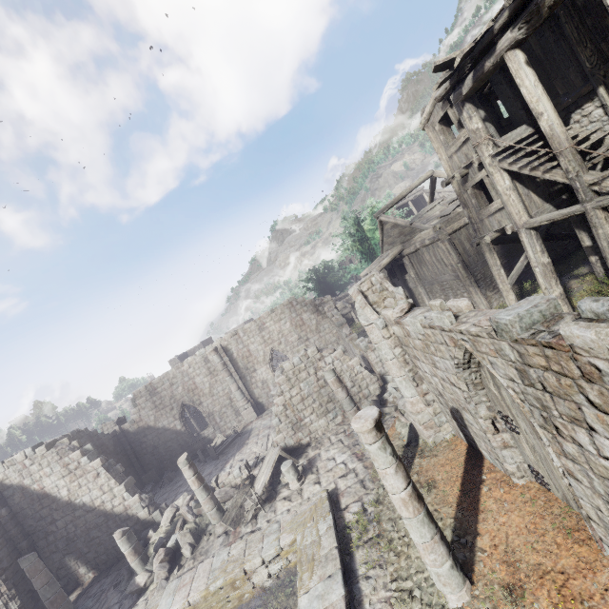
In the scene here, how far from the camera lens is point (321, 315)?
2520 cm

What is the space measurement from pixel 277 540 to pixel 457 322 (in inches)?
345

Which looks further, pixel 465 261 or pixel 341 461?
pixel 465 261

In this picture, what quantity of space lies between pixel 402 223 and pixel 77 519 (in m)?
23.4

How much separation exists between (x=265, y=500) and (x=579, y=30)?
61.1 ft

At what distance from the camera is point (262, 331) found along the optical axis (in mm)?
24828

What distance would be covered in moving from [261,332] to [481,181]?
17875 mm

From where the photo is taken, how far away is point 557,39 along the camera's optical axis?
9.01 m

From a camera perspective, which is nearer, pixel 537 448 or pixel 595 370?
pixel 595 370

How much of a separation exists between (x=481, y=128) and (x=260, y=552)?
617 inches

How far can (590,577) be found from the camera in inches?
190

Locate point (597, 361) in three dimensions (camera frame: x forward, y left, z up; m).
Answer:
(3.36, -3.23, -0.62)

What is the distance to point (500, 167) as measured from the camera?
34.3ft

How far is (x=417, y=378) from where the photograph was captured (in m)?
9.73

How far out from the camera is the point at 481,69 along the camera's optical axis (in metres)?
9.12

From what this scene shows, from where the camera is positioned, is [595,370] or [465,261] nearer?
[595,370]

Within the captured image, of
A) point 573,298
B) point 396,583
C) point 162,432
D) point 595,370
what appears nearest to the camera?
point 595,370

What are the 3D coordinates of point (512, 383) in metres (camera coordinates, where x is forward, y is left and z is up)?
(5.05, -3.45, -1.30)

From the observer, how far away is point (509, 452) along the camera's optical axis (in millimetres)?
6855

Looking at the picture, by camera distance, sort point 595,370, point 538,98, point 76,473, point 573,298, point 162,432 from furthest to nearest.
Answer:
point 162,432 → point 76,473 → point 573,298 → point 538,98 → point 595,370

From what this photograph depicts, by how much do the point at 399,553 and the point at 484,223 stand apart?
1170cm

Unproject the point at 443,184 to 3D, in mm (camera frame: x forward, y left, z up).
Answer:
(12914, -5912, 5105)

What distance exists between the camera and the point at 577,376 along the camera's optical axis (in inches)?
146
